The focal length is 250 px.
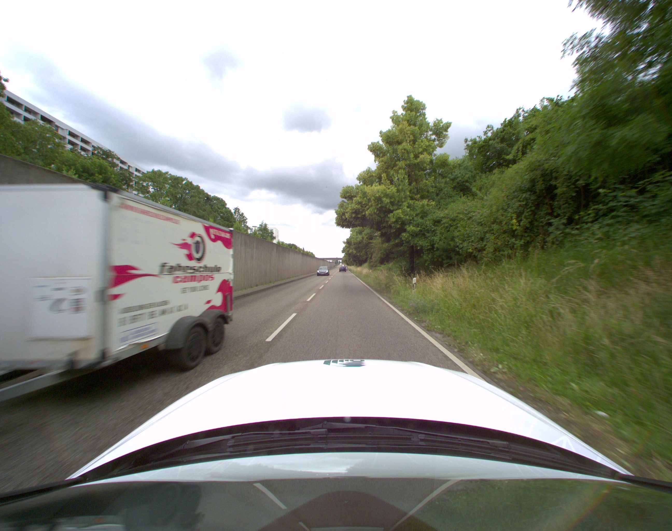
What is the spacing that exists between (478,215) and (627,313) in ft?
20.9

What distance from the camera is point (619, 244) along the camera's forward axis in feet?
15.2

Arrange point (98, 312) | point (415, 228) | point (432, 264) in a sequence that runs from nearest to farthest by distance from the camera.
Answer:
point (98, 312) → point (415, 228) → point (432, 264)

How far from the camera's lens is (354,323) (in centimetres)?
666

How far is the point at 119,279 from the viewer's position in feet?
11.1

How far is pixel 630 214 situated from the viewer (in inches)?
241

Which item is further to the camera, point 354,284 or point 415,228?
point 354,284

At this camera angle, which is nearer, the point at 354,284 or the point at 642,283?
the point at 642,283

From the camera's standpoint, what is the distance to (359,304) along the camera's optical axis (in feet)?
32.4

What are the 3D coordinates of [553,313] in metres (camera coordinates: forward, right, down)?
(4.61, 3.91, 0.90)

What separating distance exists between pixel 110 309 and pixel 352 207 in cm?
1201

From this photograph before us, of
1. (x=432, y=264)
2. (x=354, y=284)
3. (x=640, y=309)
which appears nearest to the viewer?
(x=640, y=309)

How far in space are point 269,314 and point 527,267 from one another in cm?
751

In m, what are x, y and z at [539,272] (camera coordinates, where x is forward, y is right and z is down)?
(6.04, 4.78, 0.21)

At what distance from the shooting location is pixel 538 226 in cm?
841

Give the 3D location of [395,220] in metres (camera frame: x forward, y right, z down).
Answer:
(13.13, 2.87, -2.23)

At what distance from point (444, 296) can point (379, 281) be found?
534 inches

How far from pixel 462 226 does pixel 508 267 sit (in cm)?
407

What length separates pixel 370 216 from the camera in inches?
523

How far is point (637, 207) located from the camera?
5793 mm

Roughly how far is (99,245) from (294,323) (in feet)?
13.9

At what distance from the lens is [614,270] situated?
456 cm
